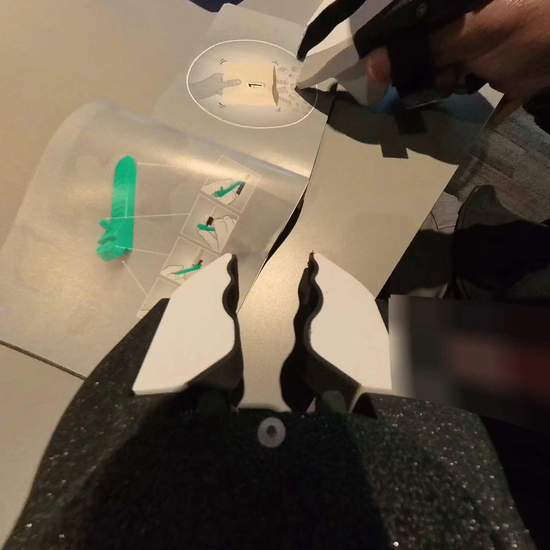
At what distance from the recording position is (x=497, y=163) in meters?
1.194

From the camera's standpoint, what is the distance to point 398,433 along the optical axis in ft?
0.161

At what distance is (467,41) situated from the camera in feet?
0.478

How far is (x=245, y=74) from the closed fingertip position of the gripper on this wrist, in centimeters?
17.5

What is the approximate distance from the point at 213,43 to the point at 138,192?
18.4cm

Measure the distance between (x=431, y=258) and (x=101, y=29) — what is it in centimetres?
45.4

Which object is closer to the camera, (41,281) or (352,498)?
(352,498)

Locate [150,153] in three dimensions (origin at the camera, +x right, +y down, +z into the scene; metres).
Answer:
(-0.067, -0.065, 0.124)

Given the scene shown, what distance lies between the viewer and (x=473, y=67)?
0.527 feet

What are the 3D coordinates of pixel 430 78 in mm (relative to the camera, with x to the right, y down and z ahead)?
(114, -144, 169)

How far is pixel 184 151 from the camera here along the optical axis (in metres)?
0.128

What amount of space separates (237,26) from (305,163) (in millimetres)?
167

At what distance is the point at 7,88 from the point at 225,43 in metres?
0.178

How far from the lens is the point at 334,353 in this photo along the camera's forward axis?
7.1 cm

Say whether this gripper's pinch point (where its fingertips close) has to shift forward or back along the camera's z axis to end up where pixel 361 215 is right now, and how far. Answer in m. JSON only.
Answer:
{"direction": "forward", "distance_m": 0.029}

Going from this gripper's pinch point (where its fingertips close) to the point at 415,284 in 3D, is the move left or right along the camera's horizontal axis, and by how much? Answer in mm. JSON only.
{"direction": "right", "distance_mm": 211}

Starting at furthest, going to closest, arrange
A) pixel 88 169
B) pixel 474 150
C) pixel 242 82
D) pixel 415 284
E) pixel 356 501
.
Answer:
pixel 474 150 > pixel 415 284 > pixel 242 82 > pixel 88 169 > pixel 356 501

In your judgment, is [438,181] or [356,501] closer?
[356,501]

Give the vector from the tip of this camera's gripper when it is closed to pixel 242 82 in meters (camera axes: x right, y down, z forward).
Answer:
(-0.027, -0.153, 0.053)

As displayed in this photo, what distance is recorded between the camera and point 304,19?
9.15 inches

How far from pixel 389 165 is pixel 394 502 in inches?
8.20

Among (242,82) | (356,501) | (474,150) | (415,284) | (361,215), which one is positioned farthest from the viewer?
(474,150)

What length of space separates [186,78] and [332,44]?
0.119m

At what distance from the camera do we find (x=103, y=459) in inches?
1.88

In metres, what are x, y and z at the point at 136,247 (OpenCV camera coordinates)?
(-0.082, -0.016, 0.136)

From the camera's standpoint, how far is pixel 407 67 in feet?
0.530
